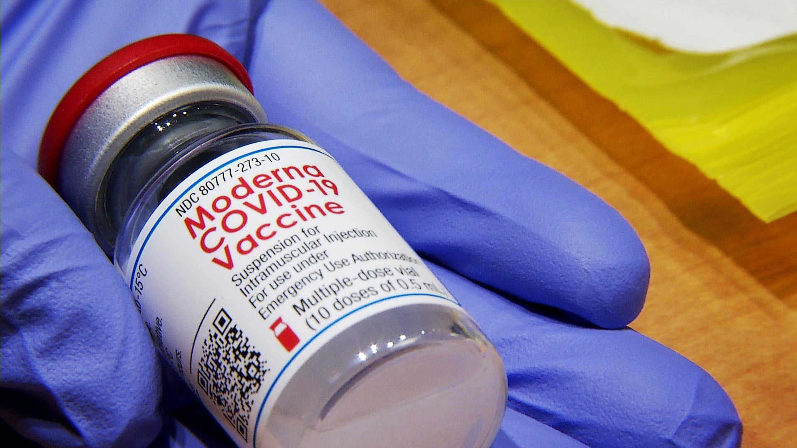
The estimated distance from the qr code on label seen at (230, 371) to the red vial cap seen at (110, 77) is 3.3 cm.
The red vial cap lies at roughly 10.1 cm from the camera.
Relative to the camera, the qr code on label seen at (230, 371) sits at a depth of 9.1 cm.
